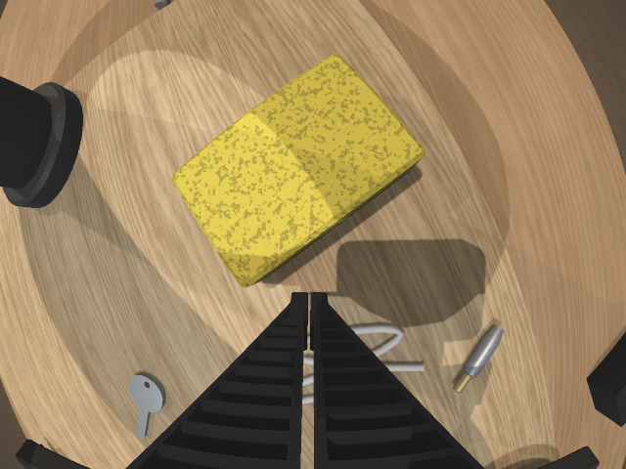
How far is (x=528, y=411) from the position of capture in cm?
12.4

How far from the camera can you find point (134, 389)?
14.2 cm

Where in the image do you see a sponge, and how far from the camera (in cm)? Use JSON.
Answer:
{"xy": [295, 168], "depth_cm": 10.9}

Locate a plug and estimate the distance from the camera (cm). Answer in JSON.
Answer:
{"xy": [479, 358], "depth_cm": 12.0}

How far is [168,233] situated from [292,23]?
5.15 inches

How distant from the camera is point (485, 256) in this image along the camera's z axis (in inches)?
5.10

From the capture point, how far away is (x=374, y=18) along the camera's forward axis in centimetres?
14.0

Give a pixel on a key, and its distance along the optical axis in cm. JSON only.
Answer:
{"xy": [146, 399], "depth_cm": 14.1}

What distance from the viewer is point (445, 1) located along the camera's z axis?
136mm

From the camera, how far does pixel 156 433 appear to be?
0.144m

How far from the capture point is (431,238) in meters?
0.132

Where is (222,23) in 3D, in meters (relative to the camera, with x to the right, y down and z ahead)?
(-0.053, -0.123, 0.145)

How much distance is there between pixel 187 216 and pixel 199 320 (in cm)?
5.3

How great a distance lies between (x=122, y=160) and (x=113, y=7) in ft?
0.481

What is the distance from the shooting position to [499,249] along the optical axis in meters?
0.129

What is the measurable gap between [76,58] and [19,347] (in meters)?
0.239

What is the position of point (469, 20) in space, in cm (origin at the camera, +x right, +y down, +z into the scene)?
(9.3, -12.7, 13.4)
